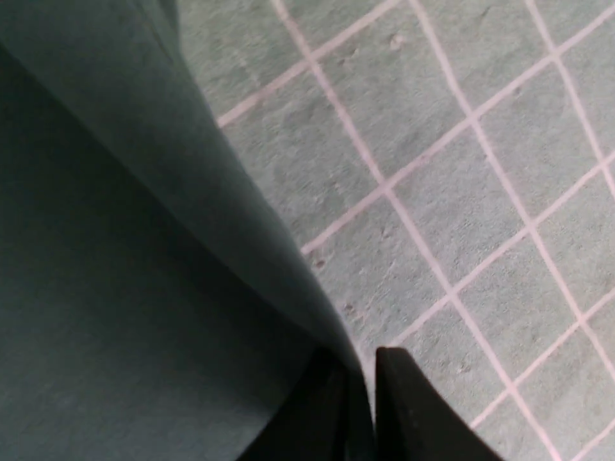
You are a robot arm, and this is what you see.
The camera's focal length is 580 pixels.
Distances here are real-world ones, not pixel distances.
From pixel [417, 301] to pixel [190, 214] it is 0.084 m.
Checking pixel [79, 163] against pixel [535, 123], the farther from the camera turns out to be pixel [535, 123].
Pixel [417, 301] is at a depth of 0.201 m.
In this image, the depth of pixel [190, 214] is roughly 0.170 m.
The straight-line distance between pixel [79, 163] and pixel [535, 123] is 0.153 m.
